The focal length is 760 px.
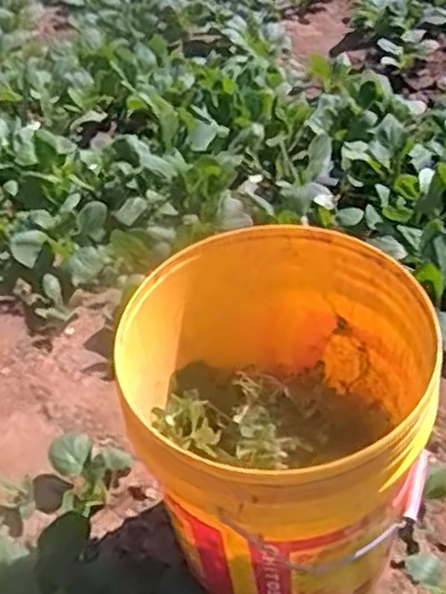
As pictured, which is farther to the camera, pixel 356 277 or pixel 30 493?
pixel 30 493

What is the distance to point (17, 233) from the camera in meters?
1.342

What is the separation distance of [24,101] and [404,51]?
2.992 feet

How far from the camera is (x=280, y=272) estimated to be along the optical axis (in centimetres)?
86.0

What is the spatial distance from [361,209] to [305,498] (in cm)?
73.0

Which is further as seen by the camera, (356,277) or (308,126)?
(308,126)

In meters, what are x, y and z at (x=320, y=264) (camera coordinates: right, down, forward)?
(0.107, -0.036, 0.831)

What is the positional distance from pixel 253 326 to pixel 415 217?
1.522 feet

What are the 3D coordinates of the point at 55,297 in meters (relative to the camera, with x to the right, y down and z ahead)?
(-0.276, -0.001, 1.291)

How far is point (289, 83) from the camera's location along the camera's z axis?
1681mm

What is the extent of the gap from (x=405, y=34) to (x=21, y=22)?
3.417 ft

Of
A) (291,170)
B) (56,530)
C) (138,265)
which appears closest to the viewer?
(56,530)

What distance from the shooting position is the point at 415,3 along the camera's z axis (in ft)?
6.424

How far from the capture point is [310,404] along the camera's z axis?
2.751ft

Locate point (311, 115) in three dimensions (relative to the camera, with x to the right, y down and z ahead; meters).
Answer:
(0.182, -0.376, 1.545)

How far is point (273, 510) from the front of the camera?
0.647m

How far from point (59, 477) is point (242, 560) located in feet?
1.271

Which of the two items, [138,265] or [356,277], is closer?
[356,277]

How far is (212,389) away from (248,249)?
0.530 ft

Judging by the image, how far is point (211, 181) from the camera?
1337 millimetres

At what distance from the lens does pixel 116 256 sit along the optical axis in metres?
1.305

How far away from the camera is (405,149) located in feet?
4.591

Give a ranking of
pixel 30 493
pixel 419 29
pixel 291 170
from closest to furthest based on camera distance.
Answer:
1. pixel 30 493
2. pixel 291 170
3. pixel 419 29
